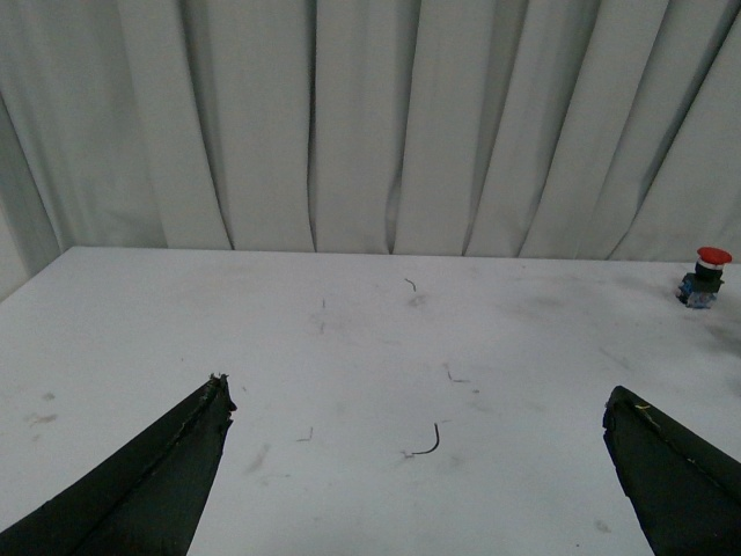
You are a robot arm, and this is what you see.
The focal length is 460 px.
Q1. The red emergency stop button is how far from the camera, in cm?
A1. I'd estimate 57.9 cm.

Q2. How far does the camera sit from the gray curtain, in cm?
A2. The camera is 57.5 cm from the gray curtain.

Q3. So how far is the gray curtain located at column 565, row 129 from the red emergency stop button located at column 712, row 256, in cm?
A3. roughly 24.7 cm

